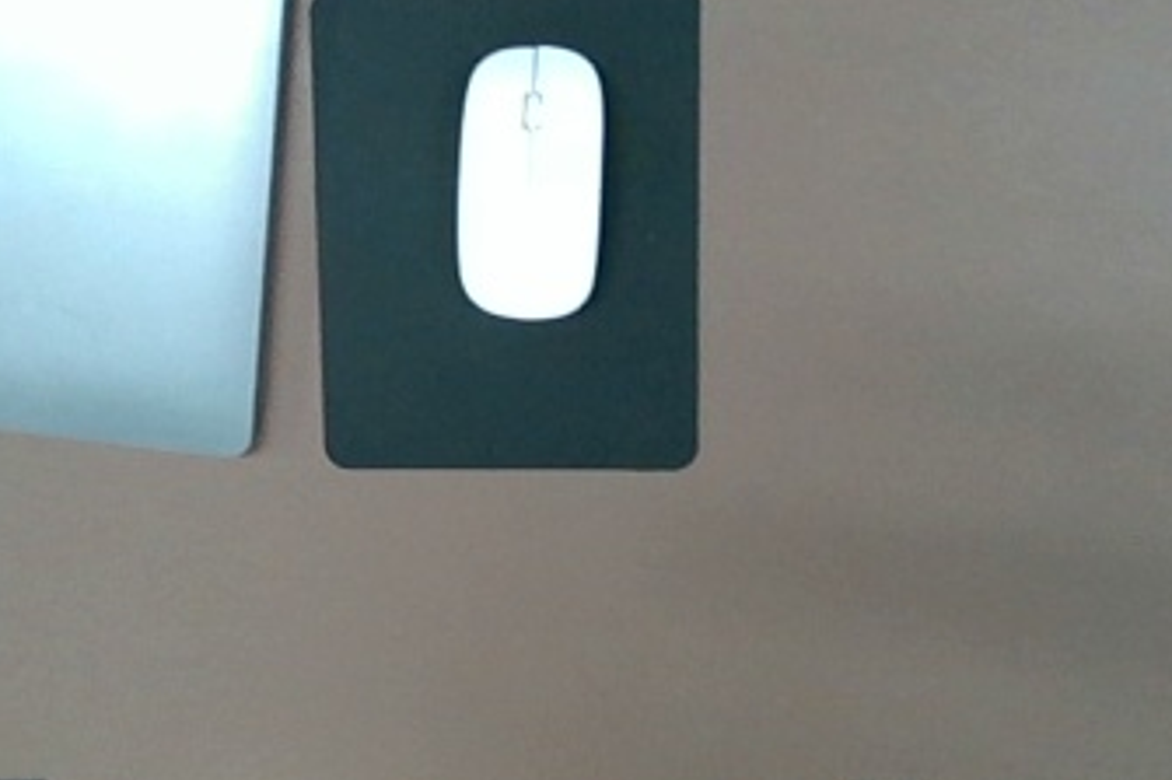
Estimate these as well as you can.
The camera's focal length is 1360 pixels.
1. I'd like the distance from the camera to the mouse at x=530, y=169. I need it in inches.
22.0 in
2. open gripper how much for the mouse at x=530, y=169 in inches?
2.3 in
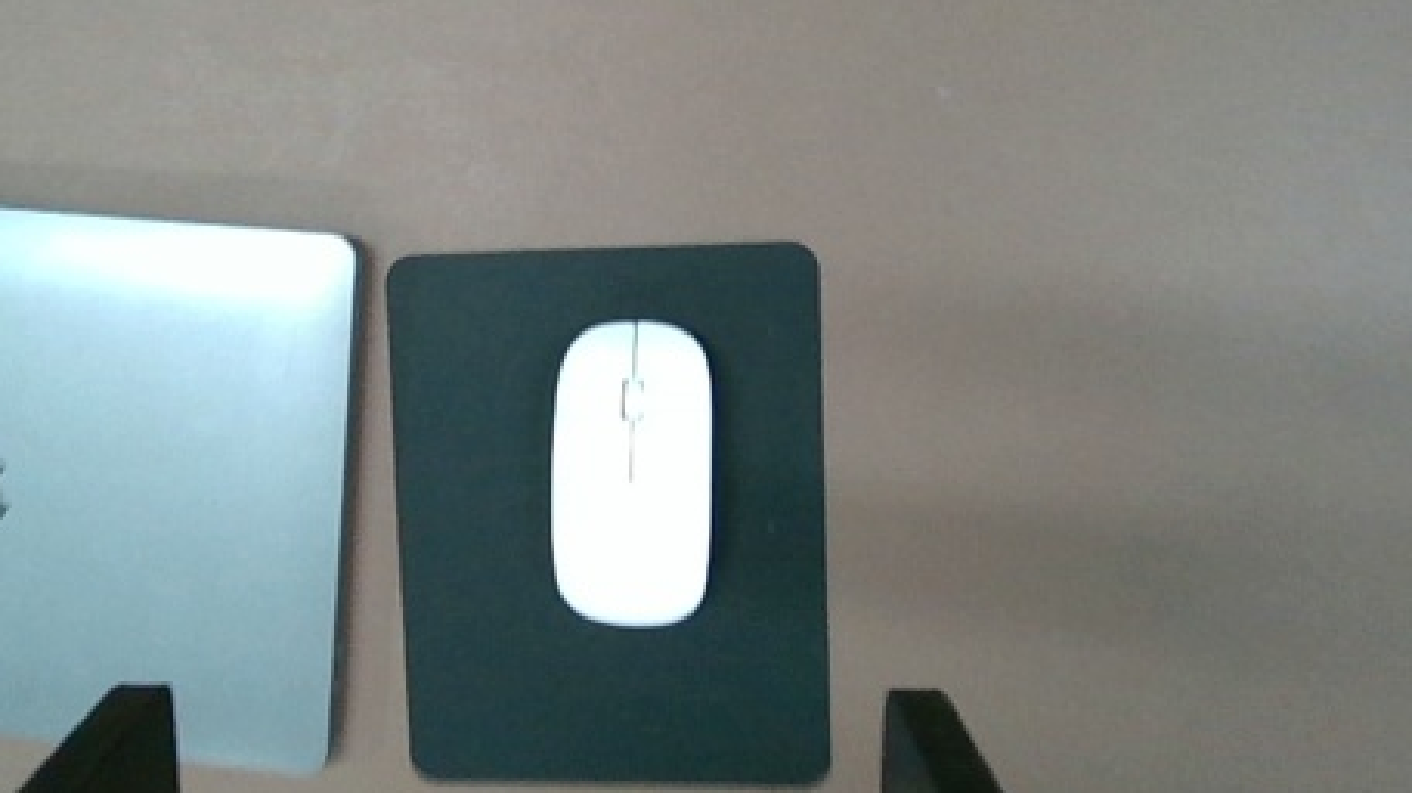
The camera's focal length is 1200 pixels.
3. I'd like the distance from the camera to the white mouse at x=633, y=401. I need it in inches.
17.1 in
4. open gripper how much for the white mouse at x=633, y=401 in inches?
2.3 in
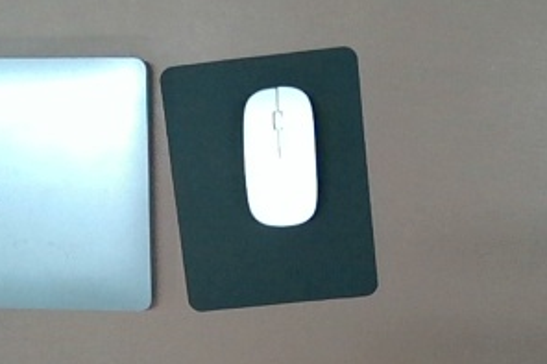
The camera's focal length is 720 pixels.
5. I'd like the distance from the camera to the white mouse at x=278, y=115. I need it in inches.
22.8 in
